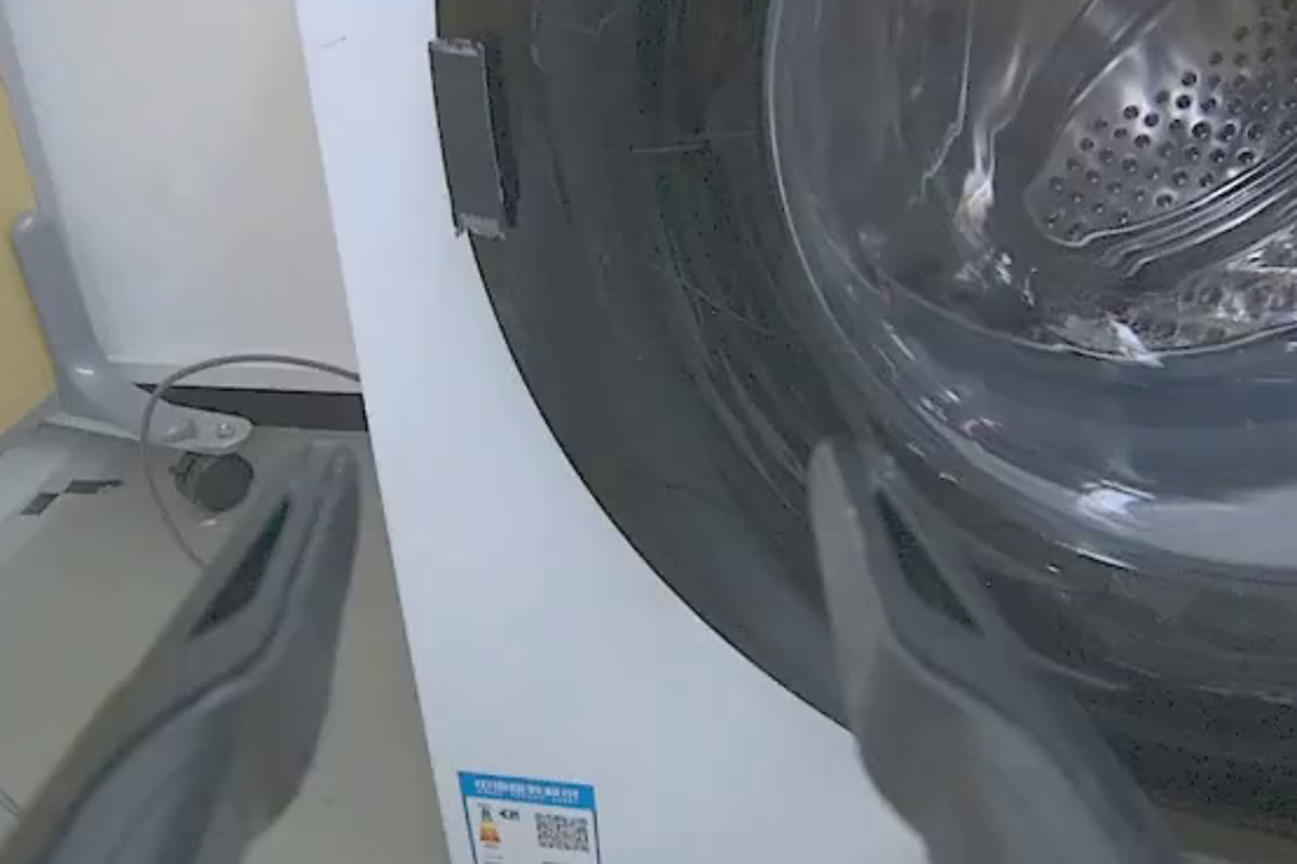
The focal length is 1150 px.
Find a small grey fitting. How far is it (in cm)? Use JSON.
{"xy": [471, 132], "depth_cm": 35.6}
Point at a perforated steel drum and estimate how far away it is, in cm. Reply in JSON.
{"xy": [1225, 113], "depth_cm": 39.3}
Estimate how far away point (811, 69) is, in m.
0.39
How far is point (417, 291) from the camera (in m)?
0.43
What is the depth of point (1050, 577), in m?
0.41
